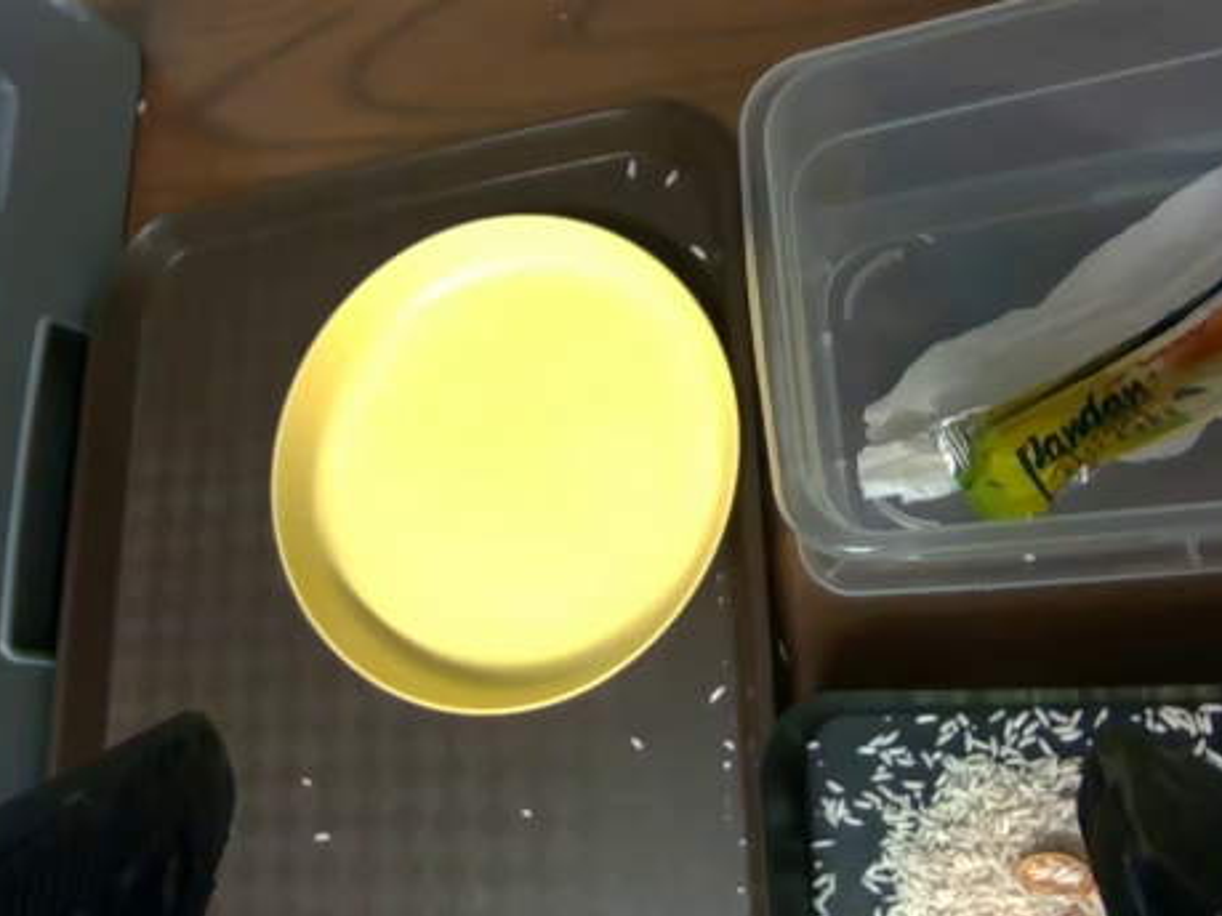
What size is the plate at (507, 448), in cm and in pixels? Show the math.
Real span ≈ 18.5 cm
Opposite edges: (391, 691), (617, 239)
Span in the image = √((617 - 391)² + (691 - 239)²) = 505 px
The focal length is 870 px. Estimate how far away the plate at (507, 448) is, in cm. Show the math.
Distance = focal length × real span / span in the image = 870 × 18.5 / 505 = 31.9 cm
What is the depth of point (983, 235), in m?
0.298
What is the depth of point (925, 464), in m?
0.267
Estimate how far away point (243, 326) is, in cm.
38.2
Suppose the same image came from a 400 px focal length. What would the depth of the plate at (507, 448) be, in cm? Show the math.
Distance = focal length × real span / span in the image = 400 × 18.5 / 505 = 14.7 cm
